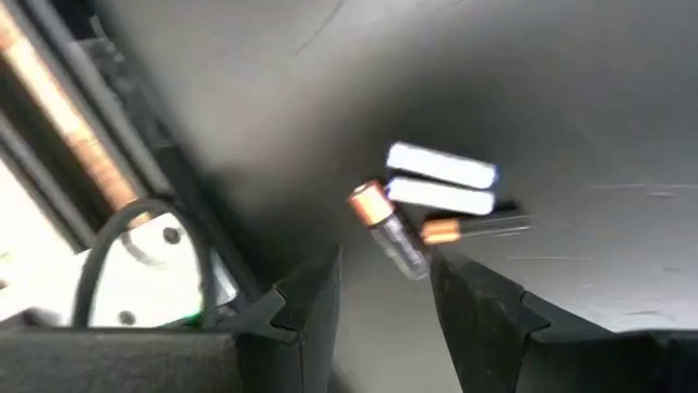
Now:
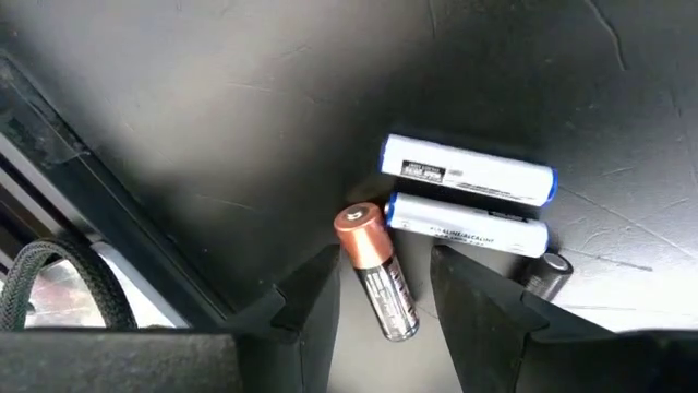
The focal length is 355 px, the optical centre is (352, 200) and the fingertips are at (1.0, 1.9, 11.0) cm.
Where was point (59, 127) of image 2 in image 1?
[156, 124]
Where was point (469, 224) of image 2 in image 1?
[442, 195]
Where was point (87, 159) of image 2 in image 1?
[173, 150]
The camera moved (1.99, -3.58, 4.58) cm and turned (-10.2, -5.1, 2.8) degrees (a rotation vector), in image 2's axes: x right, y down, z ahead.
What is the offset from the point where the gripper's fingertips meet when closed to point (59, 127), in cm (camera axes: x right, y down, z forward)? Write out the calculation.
In image 1: (156, 124)
Lens distortion: small
With the camera's turn undone = (156, 124) rotated by (10.2, 5.1, -2.8) degrees = (182, 69)
Disparity in x = 182 - 59 = 123 px
Pixels from centre = 182 - 352 = -170 px
Depth = (focal length * move right - pixels from centre * move ahead) / disparity = (355 * 1.99 - (-170) * 4.58) / 123 = (706.45 - (-778.6)) / 123 = 1485.05 / 123 = 12.1 cm
Right of the camera ≈ -10.2 cm
Down from the camera ≈ -2.5 cm
Offset = (right, down, depth) - fingertips = (-10.2, -2.5, 12.1) - (1.0, 1.9, 11.0) = (-11.2, -4.4, 1.1) cm
Between the fingers? no
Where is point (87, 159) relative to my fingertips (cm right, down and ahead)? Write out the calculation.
In image 1: (173, 150)
Lens distortion: small
With the camera's turn undone = (173, 150) rotated by (10.2, 5.1, -2.8) degrees = (201, 95)
Disparity in x = 201 - 87 = 114 px
Pixels from centre = 201 - 352 = -151 px
Depth = (focal length * move right - pixels from centre * move ahead) / disparity = (355 * 1.99 - (-151) * 4.58) / 114 = (706.45 - (-691.58)) / 114 = 1398.03 / 114 = 12.3 cm
Right of the camera = (x - centre x) * depth / focal length = (87 - 352) * 12.3 / 355 = -9.2 cm
Down from the camera = (y - centre y) * depth / focal length = (159 - 200) * 12.3 / 355 = -1.4 cm
Offset = (right, down, depth) - fingertips = (-9.2, -1.4, 12.3) - (1.0, 1.9, 11.0) = (-10.2, -3.3, 1.3) cm
Between the fingers? no
